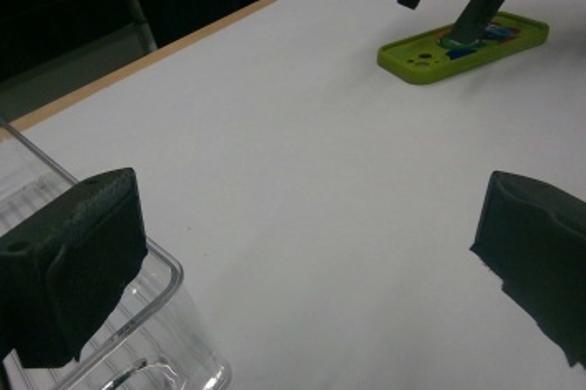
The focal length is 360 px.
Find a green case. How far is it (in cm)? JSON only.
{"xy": [424, 60], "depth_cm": 33.4}
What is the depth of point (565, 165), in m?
0.23
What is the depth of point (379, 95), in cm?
32.2
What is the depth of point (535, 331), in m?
0.16
